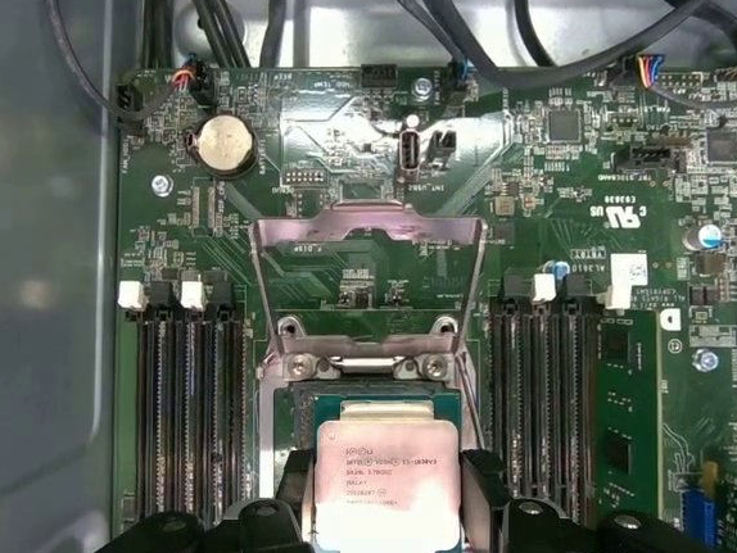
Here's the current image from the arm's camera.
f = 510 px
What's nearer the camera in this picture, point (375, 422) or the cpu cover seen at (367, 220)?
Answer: point (375, 422)
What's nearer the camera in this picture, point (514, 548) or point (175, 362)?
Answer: point (514, 548)
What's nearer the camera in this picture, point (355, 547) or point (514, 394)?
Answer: point (355, 547)
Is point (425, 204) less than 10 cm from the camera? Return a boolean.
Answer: false
